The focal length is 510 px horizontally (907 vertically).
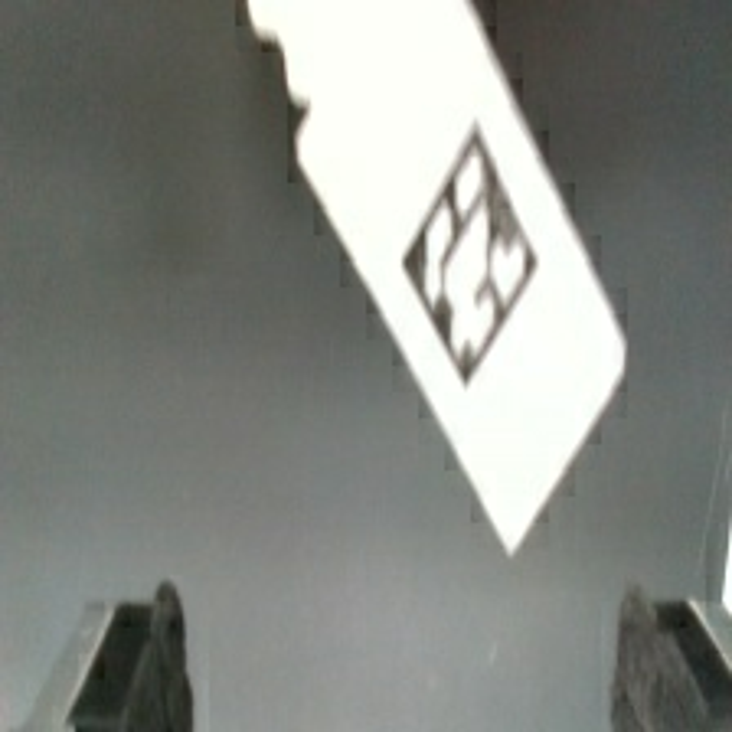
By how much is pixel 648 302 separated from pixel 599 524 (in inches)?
1.45

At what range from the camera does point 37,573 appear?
12.9cm

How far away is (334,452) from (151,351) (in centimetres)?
4.7

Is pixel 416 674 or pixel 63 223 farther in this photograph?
pixel 416 674

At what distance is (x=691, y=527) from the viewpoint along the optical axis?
0.493ft

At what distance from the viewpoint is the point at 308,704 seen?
145 millimetres

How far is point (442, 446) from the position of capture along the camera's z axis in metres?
0.14

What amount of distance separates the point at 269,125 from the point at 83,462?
2.55 inches

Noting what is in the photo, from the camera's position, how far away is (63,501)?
0.13 metres

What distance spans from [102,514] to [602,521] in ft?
0.44

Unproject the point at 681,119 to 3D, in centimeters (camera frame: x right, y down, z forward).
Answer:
(7.9, -3.4, 13.1)

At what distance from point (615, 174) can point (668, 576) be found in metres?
0.07

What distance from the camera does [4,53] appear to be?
0.373 feet

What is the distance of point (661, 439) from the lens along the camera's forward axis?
0.14 m

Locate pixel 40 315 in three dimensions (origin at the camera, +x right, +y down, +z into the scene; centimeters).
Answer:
(-7.8, -0.6, 12.2)

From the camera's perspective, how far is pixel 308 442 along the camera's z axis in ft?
0.43

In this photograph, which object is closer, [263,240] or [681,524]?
[263,240]

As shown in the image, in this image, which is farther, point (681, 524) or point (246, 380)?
point (681, 524)

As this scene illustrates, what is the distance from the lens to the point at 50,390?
124mm

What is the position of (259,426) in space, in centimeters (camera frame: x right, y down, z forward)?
(-2.8, 0.9, 13.0)
